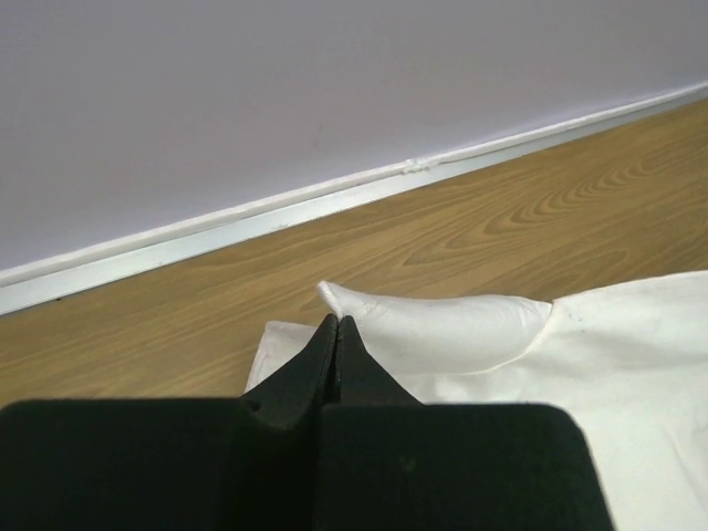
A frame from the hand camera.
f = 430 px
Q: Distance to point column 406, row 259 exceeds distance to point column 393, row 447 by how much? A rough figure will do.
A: Approximately 35 cm
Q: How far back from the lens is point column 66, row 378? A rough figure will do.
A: Approximately 29 cm
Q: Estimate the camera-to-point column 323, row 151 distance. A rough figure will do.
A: Approximately 35 cm
